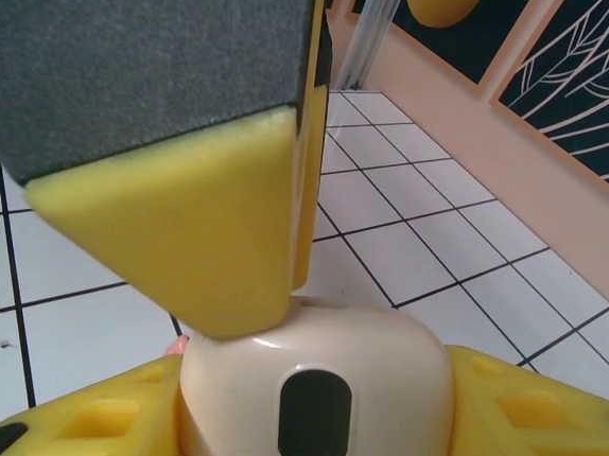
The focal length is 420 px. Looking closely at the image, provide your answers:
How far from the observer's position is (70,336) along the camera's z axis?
29.8 cm

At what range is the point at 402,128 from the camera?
2.302 ft

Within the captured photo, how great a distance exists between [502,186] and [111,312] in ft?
1.792

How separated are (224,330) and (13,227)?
360mm

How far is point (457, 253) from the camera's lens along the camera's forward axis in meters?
0.501

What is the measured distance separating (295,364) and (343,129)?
59.6cm

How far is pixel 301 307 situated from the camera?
7.7 cm

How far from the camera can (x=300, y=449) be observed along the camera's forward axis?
0.230 feet

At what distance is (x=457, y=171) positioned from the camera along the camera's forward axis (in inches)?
25.62

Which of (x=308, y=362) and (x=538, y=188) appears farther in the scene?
(x=538, y=188)

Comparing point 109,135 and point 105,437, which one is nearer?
point 109,135

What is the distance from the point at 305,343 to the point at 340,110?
0.646 meters

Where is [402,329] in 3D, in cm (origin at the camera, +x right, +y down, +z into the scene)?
(1.8, 1.8, 7.5)

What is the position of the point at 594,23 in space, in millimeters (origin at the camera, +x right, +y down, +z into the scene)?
(343, -241, 488)

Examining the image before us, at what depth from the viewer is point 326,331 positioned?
0.238 ft

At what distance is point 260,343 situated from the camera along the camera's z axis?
7.2 centimetres

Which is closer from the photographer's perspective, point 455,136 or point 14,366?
point 14,366

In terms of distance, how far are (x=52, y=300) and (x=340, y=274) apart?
0.250 metres

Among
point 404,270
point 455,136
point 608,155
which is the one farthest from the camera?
point 455,136

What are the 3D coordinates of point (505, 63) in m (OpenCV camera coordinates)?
(0.283, -0.232, 0.583)

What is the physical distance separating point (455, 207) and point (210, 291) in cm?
55.9

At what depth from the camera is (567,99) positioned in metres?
0.526

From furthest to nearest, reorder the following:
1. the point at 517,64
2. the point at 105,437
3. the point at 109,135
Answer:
1. the point at 517,64
2. the point at 105,437
3. the point at 109,135
